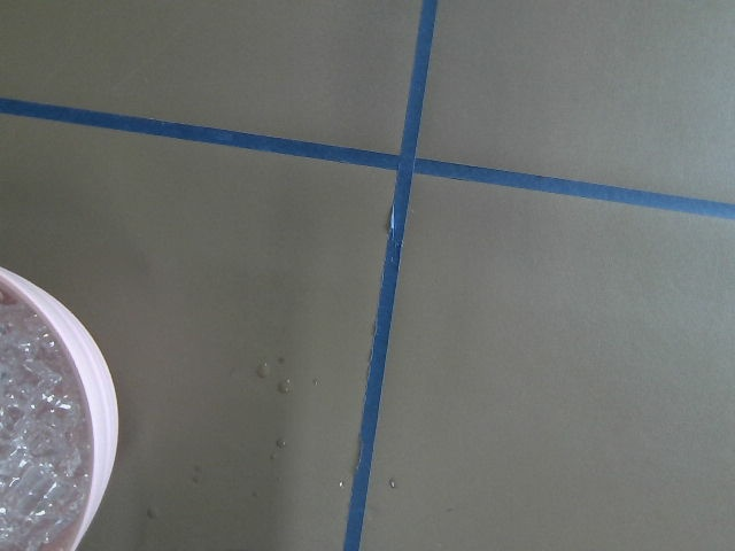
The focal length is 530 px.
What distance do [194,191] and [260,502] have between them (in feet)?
0.679

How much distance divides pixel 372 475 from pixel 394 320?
10.2cm

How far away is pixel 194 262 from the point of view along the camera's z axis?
0.346 m

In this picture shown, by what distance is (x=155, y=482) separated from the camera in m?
0.342

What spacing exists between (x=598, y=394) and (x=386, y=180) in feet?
0.653

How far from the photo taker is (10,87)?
0.346 m

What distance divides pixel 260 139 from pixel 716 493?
383 mm

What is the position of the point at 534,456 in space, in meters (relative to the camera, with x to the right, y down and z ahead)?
(0.109, 0.120, 0.349)

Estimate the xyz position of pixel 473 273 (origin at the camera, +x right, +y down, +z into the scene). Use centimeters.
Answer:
(6.9, 0.0, 35.0)

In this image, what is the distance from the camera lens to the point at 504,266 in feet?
1.152

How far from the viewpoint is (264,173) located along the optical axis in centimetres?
34.9

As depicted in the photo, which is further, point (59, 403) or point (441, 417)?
point (441, 417)

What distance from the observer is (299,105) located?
350 millimetres

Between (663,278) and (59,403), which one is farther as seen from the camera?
(663,278)

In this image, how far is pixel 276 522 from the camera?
0.344m

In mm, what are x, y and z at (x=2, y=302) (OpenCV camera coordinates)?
(-214, 17, 310)

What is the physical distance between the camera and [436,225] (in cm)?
35.1

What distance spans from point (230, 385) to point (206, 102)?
18.6 cm

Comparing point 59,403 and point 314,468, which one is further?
point 314,468

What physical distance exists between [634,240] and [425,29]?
0.649 feet

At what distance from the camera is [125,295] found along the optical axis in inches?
13.57
